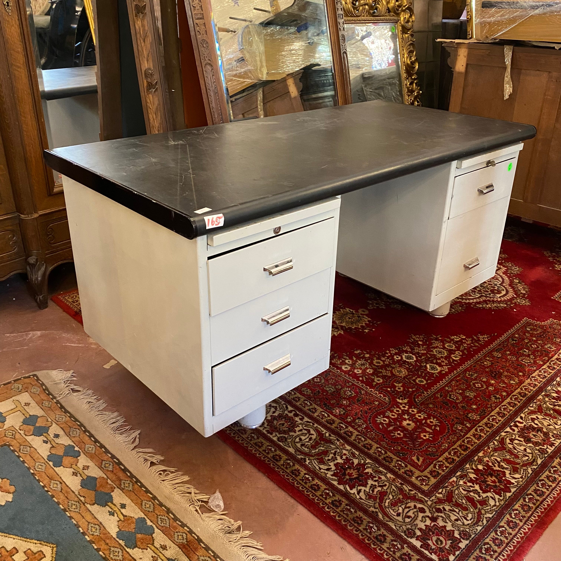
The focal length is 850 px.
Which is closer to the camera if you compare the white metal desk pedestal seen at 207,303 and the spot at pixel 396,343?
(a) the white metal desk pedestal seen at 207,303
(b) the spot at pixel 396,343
a
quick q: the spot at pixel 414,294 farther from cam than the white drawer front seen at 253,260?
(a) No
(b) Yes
b
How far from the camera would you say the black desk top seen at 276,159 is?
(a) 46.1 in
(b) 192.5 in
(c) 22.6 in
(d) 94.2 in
d
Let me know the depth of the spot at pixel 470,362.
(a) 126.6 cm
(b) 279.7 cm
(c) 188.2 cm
b
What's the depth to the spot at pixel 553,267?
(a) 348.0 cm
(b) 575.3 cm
a
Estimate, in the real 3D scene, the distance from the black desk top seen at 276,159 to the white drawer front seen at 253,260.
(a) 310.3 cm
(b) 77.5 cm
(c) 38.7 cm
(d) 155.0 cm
c
